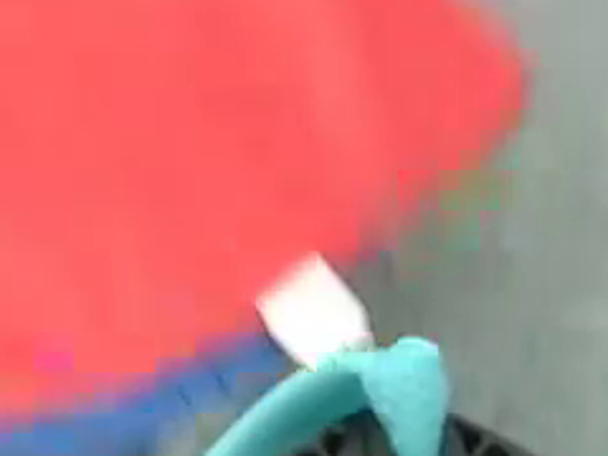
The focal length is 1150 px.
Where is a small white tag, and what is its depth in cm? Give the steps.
Position in the image: (320, 307)
Endpoints: (283, 348), (352, 292)
Apparent size = sqrt((352 - 283)^2 + (348 - 292)^2) = 89 px
Real size: about 1.7 cm
Distance = focal length * real size / apparent size = 1150 * 1.7 / 89 = 22.0 cm
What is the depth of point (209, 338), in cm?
21.8
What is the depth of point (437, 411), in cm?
12.8
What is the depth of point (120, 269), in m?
0.212
